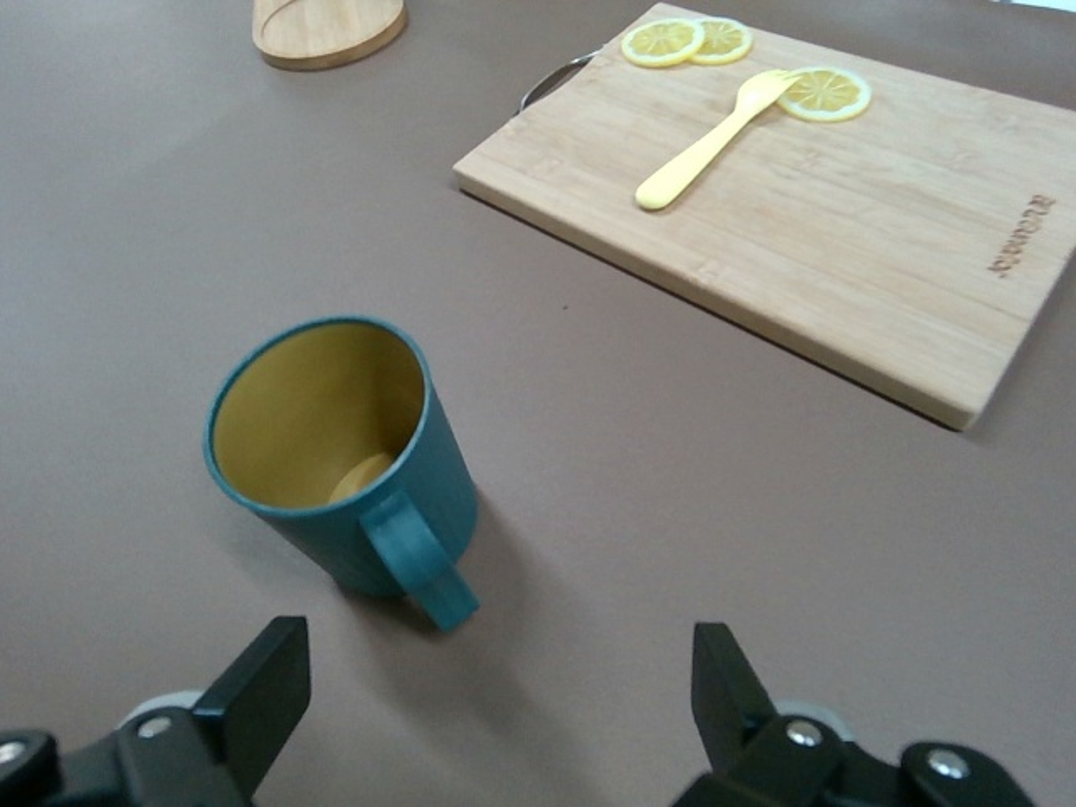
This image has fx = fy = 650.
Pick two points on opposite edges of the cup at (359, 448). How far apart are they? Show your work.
Actual size ≈ 11.6 cm
Edges: (245, 358), (469, 535)
Apparent size = √((469 - 245)² + (535 - 358)²) = 285 px
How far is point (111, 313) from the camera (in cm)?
40.6
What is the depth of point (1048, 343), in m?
0.313
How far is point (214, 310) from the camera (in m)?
0.396
